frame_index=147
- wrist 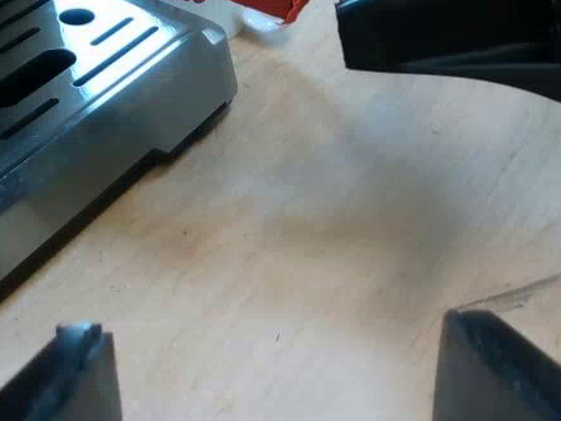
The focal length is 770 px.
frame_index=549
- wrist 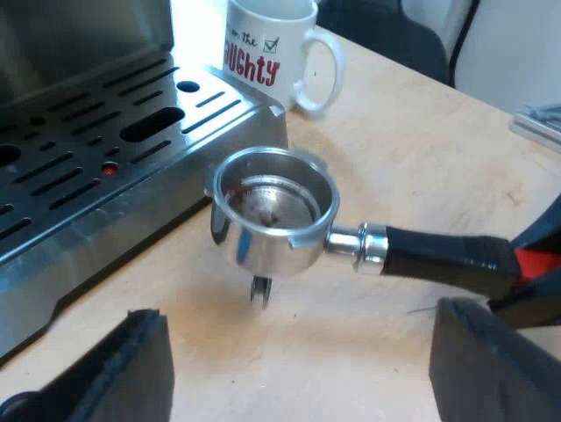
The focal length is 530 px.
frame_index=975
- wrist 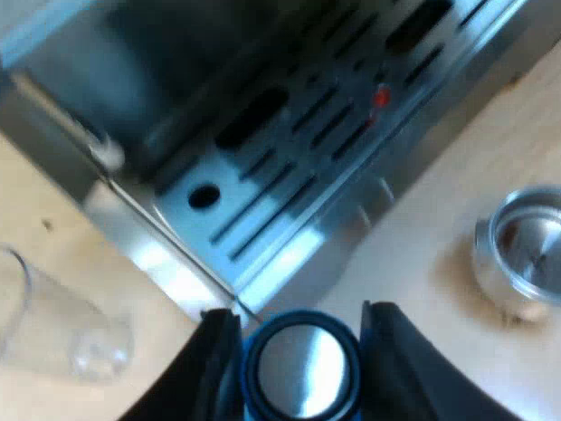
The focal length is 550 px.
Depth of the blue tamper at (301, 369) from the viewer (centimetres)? ~10.4 cm
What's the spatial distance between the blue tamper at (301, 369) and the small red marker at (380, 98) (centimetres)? ~23.4 cm
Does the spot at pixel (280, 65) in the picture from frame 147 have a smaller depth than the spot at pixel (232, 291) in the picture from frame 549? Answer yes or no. No
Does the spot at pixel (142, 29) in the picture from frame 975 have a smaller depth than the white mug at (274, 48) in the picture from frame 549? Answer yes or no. Yes
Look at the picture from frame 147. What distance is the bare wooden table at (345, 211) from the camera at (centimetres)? ~40.0 cm
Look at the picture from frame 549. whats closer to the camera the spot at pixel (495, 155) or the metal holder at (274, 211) The metal holder at (274, 211)
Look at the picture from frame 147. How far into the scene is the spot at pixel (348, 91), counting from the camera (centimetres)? ~48.0 cm
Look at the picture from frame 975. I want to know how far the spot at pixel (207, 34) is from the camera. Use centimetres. ~32.0 cm
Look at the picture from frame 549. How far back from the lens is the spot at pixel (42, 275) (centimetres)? ~28.4 cm
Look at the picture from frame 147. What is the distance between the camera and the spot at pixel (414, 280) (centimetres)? ~36.9 cm
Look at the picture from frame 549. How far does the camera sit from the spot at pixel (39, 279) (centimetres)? ~28.2 cm
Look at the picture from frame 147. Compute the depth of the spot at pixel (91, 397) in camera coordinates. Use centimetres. ~10.3 cm
